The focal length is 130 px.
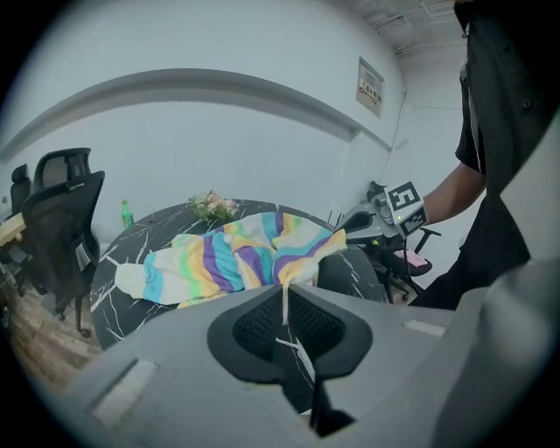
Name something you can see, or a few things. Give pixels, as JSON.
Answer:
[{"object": "green bottle", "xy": [125, 215]}]

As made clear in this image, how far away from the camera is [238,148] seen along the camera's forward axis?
2.764ft

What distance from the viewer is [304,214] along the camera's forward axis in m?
0.67

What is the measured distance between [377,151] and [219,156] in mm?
1588

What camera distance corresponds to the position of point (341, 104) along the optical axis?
2.634 ft

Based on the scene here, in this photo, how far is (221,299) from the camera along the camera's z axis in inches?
2.98

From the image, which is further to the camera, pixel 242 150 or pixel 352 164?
pixel 352 164

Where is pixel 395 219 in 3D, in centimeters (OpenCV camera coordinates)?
(19.9, -0.2, 19.1)

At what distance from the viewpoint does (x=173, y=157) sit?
2.269 feet

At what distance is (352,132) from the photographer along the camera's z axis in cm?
110.7

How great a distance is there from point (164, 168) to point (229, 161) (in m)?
0.47

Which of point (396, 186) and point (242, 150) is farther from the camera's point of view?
point (242, 150)

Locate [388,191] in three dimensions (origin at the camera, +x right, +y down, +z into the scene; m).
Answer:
(0.212, -0.058, 0.221)

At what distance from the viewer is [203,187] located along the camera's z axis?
0.86 meters

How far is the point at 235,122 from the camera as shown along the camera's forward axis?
2.499ft

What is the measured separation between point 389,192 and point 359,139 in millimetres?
1246

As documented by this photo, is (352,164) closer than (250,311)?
No

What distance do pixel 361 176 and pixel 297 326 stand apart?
156.3 centimetres
